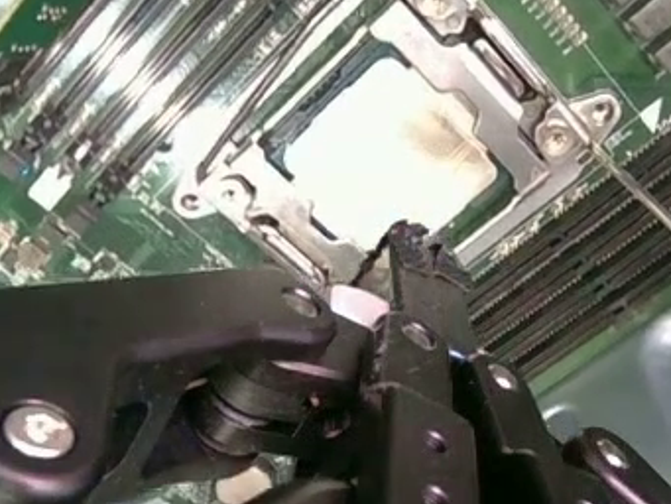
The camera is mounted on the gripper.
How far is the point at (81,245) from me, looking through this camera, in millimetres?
222 mm
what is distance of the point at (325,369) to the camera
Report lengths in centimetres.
11.0 cm
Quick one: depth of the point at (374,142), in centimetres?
19.7 cm
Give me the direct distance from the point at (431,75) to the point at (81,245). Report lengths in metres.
0.107 m
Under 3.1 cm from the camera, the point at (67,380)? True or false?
false
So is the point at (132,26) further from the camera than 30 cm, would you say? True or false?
false
